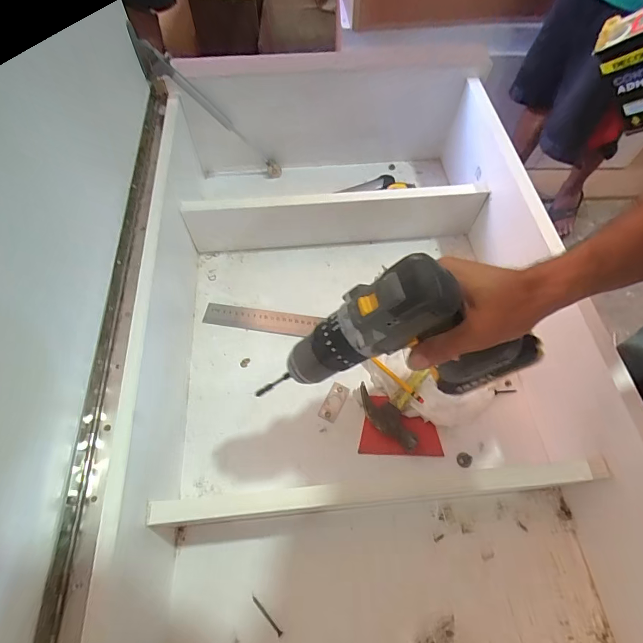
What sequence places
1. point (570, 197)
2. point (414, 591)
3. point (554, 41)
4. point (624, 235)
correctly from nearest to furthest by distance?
1. point (624, 235)
2. point (414, 591)
3. point (554, 41)
4. point (570, 197)

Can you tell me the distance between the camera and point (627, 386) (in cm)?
40.0

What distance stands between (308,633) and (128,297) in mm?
429

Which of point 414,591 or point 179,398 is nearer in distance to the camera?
point 414,591

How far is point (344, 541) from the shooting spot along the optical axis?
1.535 ft

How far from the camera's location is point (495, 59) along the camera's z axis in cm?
113.3

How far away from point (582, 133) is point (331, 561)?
1.253 meters

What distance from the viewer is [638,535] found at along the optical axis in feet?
1.476

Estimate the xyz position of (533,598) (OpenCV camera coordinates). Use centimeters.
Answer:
(24.6, 32.1, 44.3)

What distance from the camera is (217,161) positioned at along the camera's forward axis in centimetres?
73.4

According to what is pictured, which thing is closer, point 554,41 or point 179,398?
point 179,398

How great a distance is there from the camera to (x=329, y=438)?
0.528 metres

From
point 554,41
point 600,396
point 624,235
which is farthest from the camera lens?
point 554,41

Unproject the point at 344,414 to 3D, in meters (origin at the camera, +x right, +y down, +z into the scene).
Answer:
(0.033, 0.132, 0.541)

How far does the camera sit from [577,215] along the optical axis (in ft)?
4.701

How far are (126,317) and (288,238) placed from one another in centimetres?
31.3

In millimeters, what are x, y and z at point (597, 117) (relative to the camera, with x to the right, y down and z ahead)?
(751, -555, 1043)

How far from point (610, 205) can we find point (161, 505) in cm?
177.1

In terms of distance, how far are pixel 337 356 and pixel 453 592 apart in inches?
13.41

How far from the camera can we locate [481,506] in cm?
48.3

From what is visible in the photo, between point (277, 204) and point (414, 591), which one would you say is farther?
point (277, 204)

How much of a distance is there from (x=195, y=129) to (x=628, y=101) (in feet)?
3.171

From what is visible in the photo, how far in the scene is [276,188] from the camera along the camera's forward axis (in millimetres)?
770
